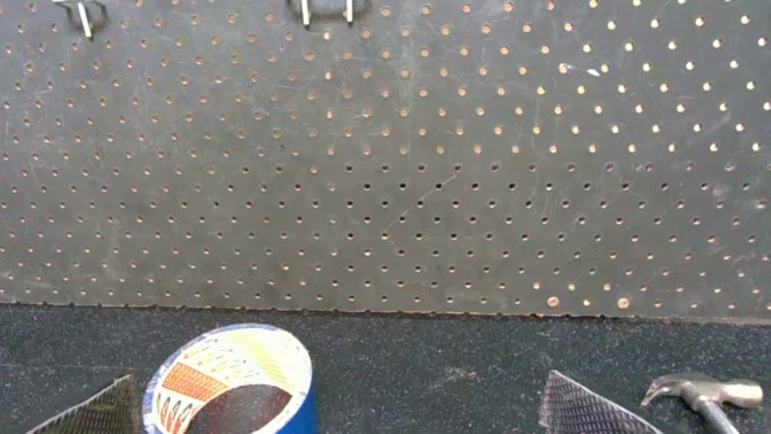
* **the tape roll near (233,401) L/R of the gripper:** Left
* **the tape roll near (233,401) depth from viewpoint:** 29.0 centimeters
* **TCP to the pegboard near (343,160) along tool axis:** 23.5 centimeters
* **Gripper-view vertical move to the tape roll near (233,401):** Down
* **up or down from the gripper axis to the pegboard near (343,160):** Down
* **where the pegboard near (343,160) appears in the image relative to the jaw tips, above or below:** Above
